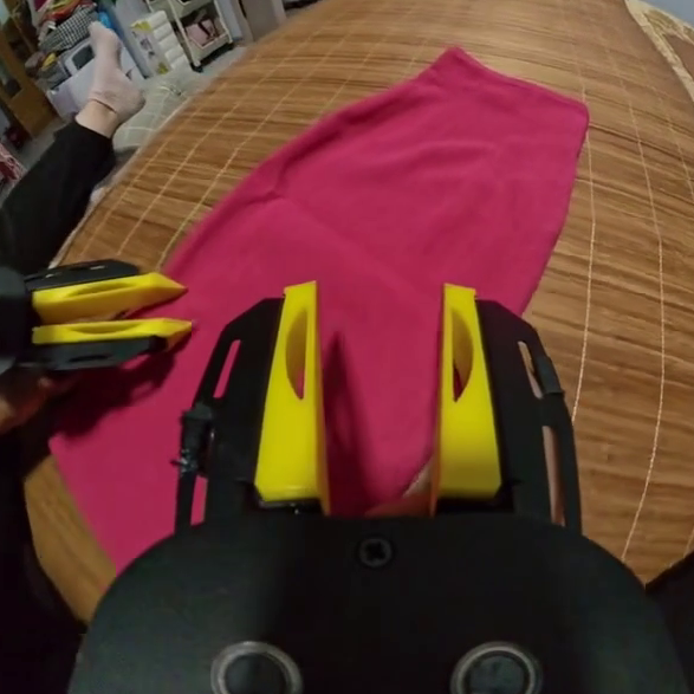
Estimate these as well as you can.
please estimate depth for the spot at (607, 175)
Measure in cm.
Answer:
It's roughly 27.6 cm from the lens.
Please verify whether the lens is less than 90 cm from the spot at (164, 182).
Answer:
yes
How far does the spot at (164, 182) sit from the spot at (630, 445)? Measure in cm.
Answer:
I get 62.2 cm.
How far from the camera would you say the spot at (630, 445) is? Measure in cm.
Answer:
About 20.1 cm from the camera.
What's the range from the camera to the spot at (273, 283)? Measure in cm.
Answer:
Looks like 30.2 cm.
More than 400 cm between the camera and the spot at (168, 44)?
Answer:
no
